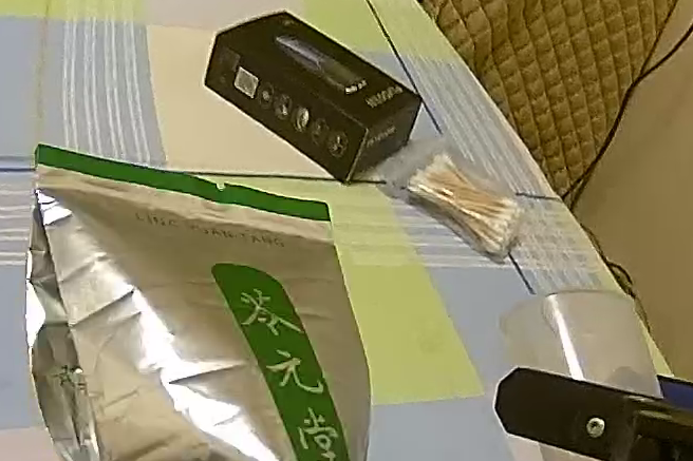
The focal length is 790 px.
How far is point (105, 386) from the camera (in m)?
0.141
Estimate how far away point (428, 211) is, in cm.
50.8
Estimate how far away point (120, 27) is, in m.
0.557
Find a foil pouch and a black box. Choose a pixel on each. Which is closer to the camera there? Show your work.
Foil pouch: pixel (199, 365), depth ≈ 14.2 cm
Black box: pixel (316, 94), depth ≈ 48.1 cm
Comparison: 14.2 < 48.1
Answer: foil pouch
